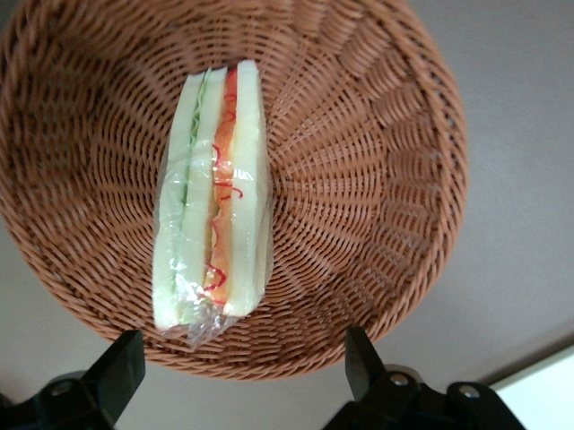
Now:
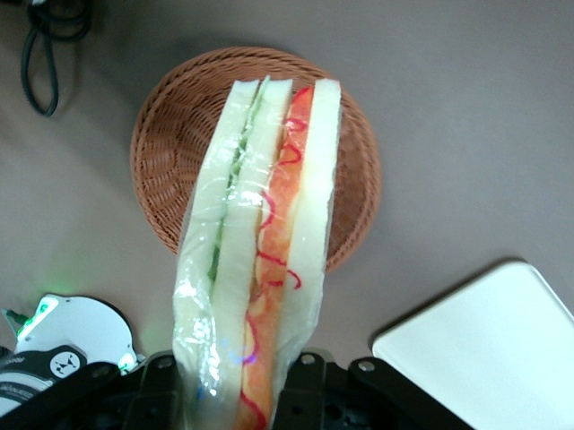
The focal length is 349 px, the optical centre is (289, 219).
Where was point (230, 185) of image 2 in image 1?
moved
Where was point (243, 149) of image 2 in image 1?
moved
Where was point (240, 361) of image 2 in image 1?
moved
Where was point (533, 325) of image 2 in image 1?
out of view
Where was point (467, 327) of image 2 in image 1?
[538, 416]
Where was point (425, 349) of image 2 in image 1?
out of view
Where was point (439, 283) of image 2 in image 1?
[506, 356]
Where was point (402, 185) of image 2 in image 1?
[471, 211]
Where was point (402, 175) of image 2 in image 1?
[474, 193]
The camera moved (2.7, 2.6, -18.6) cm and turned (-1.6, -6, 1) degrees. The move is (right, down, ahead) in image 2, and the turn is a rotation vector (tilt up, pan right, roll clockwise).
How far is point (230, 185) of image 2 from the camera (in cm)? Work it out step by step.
In image 1: it moved, so can't triangulate
Depth by eye ≈ 13.5 cm
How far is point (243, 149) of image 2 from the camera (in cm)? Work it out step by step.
In image 1: it moved, so can't triangulate
Depth by eye ≈ 14.3 cm
